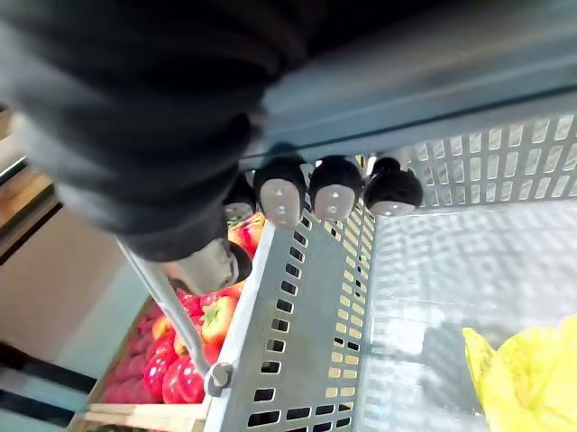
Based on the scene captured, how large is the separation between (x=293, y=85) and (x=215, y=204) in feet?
0.114

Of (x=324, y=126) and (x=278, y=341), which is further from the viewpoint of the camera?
(x=278, y=341)

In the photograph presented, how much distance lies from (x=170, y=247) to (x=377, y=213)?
73 millimetres

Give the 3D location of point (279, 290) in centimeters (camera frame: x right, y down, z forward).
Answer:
(-0.1, 4.5, 19.1)

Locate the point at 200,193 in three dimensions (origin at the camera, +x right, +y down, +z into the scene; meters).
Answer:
(-0.019, -0.008, 0.064)

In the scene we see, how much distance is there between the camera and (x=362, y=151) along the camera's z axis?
0.081 m

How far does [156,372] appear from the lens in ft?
1.543

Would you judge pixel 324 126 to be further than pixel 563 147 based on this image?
No

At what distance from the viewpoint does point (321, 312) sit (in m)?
0.230

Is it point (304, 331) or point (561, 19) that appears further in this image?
point (304, 331)

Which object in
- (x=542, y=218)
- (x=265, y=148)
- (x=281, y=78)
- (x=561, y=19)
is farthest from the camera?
(x=542, y=218)

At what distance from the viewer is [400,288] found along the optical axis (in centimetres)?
29.8

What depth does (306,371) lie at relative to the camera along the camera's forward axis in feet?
0.678

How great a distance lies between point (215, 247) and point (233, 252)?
0.082 ft

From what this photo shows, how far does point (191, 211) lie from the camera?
0.217ft

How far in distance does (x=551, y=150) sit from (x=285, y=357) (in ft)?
0.889

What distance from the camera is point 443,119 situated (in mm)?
64

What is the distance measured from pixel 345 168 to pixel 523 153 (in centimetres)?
24.2

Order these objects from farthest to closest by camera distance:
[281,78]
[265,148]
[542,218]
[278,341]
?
[542,218] > [278,341] > [265,148] > [281,78]

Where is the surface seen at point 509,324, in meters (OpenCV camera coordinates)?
(0.204, 0.087, 0.241)

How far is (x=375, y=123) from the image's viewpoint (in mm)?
70

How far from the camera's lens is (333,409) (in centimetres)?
22.7

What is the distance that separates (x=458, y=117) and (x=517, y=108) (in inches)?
0.43
